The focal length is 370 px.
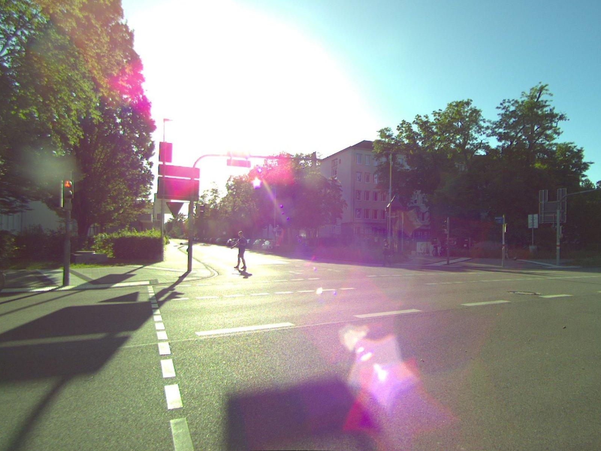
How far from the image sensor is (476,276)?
1398 centimetres

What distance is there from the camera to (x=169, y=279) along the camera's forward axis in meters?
12.3

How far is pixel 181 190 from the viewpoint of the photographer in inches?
685

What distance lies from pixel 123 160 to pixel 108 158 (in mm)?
1082

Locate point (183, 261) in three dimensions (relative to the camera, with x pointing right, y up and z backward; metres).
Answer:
(-6.47, -1.89, -20.25)

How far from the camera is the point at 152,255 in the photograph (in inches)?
889

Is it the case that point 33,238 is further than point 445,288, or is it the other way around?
point 33,238

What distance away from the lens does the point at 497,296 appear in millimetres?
8791

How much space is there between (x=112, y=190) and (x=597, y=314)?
27.9 meters

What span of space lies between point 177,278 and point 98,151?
1773 centimetres

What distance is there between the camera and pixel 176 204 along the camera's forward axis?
17.3 m

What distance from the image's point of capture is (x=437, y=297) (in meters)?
8.53

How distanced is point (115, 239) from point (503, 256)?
30.5 m

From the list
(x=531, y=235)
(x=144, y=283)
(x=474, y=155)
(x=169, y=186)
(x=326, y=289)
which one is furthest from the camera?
(x=474, y=155)

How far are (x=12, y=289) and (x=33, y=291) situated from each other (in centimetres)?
42

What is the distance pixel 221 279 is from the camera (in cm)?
1222

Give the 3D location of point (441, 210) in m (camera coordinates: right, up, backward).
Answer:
(15.60, 1.62, -41.09)

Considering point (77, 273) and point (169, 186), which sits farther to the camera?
point (169, 186)

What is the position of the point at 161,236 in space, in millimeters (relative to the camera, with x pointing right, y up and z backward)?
(-8748, -676, -23105)

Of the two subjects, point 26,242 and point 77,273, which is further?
point 26,242

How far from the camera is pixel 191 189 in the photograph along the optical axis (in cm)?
1742

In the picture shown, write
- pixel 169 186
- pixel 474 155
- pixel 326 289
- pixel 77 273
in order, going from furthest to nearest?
pixel 474 155, pixel 169 186, pixel 77 273, pixel 326 289

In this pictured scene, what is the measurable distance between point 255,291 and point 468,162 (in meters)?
42.6
